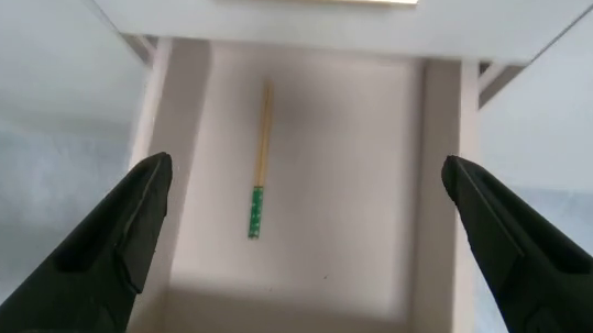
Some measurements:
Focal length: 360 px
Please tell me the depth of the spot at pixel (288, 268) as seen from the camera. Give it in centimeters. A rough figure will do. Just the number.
49
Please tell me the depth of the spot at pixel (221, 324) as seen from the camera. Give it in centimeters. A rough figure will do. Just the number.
47
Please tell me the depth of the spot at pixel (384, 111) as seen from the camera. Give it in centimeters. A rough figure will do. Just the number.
52
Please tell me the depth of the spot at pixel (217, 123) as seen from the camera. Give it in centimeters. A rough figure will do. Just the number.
53
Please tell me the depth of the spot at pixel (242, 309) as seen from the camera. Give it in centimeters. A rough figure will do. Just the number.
48
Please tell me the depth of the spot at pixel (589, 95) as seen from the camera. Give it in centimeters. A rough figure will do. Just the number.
34
